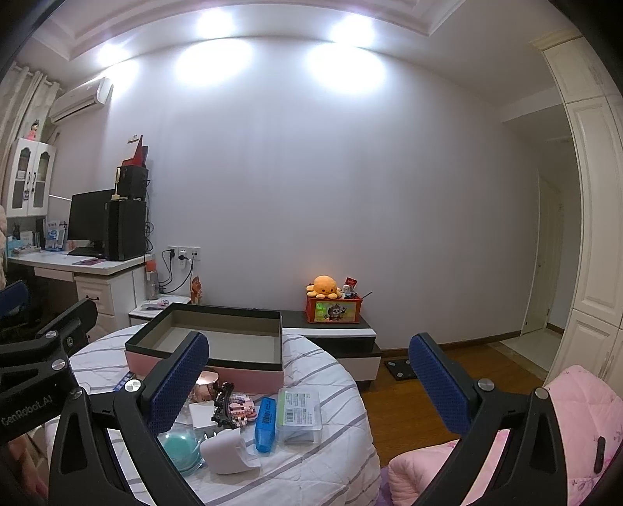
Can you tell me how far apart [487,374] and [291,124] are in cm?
244.5

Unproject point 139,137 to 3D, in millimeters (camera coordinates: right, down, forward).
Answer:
(-1063, -820, 1079)

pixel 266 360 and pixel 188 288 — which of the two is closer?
pixel 266 360

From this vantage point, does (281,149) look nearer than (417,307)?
Yes

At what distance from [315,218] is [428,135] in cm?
119.0

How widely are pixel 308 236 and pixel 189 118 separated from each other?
4.021ft

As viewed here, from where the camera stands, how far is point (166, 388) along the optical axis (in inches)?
2.61

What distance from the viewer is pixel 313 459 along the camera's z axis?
217mm

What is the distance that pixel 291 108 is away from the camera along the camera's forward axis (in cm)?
140.1

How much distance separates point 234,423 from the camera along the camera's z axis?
0.827 feet

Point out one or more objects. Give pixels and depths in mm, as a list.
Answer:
- label [298, 414]: 269 mm
- blue case [266, 424]: 262 mm
- orange plush octopus [324, 286]: 1428 mm

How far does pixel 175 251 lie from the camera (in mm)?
1460

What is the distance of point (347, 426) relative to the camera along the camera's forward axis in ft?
0.92

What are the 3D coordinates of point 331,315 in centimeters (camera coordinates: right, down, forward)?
(14.6, 30.0, 144.9)

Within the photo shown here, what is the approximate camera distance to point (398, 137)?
1.52 m

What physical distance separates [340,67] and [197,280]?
6.182ft

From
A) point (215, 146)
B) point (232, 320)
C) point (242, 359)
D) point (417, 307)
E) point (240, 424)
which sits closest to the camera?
point (240, 424)

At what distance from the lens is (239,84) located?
1.31 m
